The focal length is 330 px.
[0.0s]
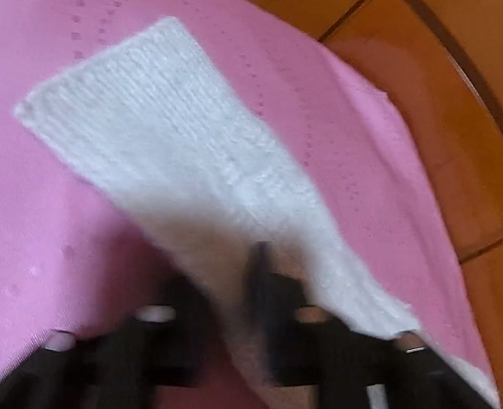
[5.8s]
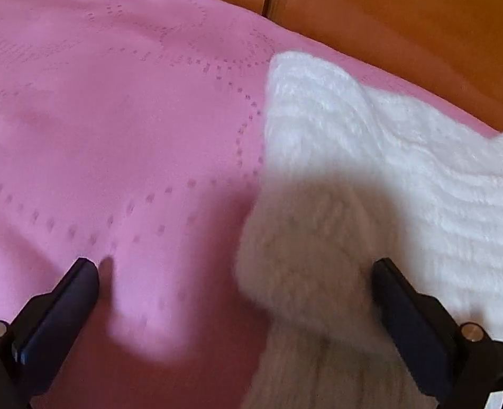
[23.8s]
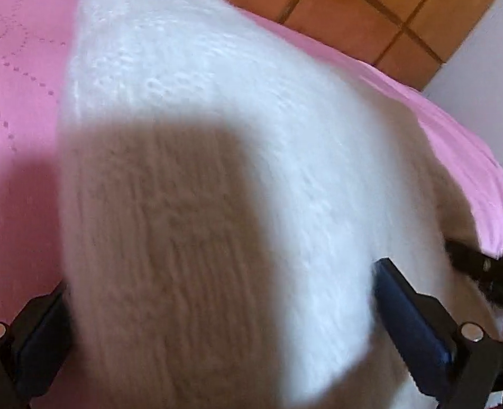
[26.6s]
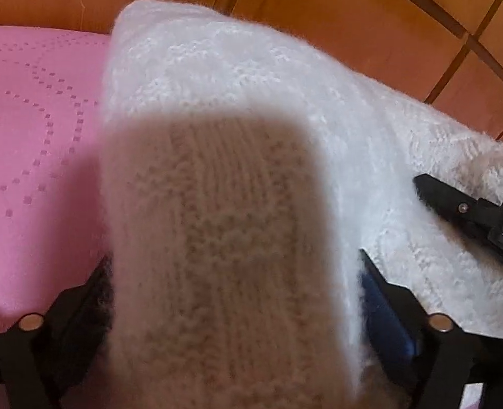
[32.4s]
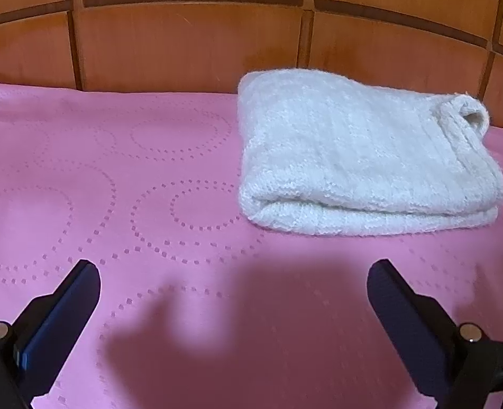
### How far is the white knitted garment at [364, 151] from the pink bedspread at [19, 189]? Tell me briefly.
Somewhere around 31.9 cm.

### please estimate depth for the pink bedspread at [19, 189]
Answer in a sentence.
The camera is 25.7 cm from the pink bedspread at [19, 189].

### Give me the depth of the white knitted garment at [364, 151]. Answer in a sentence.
That's 25.5 cm.

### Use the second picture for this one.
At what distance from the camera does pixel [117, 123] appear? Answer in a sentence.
The depth is 15.8 cm.

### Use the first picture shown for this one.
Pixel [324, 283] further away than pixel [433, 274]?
no

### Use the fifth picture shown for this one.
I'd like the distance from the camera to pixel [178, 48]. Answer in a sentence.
Pixel [178, 48] sits about 46.1 cm away.

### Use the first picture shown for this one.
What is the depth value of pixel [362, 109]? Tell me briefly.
About 32.6 cm from the camera.

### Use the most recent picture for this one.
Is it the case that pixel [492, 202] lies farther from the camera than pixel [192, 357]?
yes

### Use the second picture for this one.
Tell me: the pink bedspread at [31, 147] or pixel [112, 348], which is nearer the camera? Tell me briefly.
Pixel [112, 348].

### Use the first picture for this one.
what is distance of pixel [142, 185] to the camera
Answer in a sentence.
The depth is 10.6 cm.

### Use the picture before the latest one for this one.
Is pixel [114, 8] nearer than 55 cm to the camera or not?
yes

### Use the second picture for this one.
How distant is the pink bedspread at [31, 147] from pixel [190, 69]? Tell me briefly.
Looks like 11.8 cm.

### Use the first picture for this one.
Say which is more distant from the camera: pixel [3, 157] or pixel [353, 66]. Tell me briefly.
Farther: pixel [353, 66]

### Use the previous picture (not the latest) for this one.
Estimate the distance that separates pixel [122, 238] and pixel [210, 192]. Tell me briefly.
roughly 2.9 cm

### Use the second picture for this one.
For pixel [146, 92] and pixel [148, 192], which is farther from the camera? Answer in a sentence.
Pixel [146, 92] is the more distant one.

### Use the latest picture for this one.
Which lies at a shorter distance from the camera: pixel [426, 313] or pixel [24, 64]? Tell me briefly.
Pixel [426, 313], by the look of it.

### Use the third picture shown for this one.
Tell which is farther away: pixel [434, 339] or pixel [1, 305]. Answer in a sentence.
That's pixel [1, 305].

